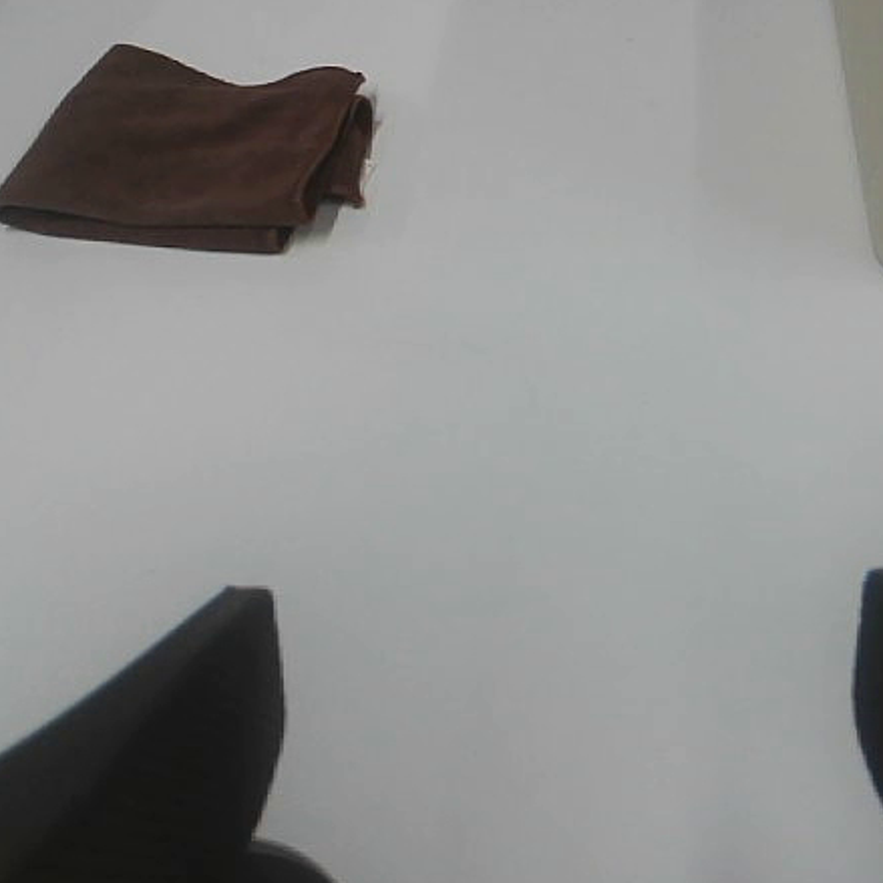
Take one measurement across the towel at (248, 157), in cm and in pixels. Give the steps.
True size: about 17.2 cm
Edge pixels: (36, 135), (366, 170)
Apparent size = sqrt((366 - 36)^2 + (170 - 135)^2) = 332 px
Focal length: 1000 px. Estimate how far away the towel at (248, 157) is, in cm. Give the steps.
Distance = focal length * true size / apparent size = 1000 * 17.2 / 332 = 51.8 cm
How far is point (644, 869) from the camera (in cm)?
32.3
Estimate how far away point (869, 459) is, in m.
0.420
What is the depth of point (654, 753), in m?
0.346
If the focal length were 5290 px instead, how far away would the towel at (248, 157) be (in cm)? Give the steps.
Distance = focal length * true size / apparent size = 5290 * 17.2 / 332 = 274.1 cm
